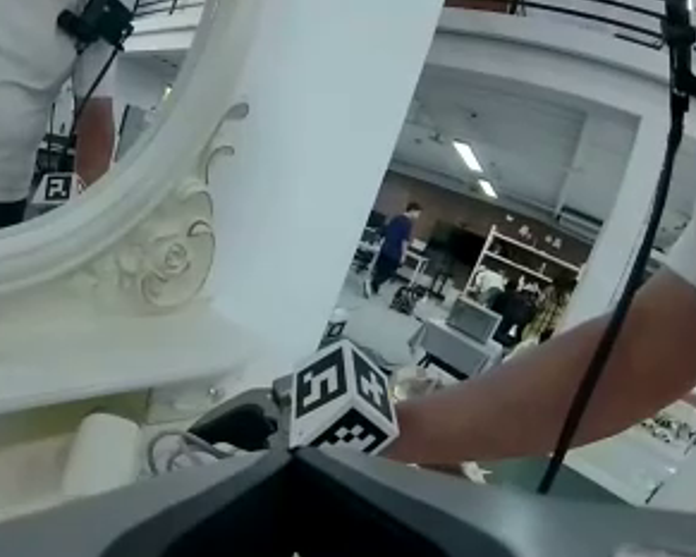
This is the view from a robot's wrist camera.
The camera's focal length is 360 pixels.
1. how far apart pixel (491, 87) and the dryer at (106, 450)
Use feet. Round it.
12 feet
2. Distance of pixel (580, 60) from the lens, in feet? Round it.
8 feet
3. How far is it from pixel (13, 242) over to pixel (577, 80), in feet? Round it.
11 feet
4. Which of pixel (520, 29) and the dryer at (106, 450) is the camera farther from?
pixel (520, 29)
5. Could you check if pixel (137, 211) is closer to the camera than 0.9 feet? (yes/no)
no
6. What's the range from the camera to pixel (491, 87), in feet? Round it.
10 feet
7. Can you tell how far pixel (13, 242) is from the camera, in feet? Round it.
1 foot
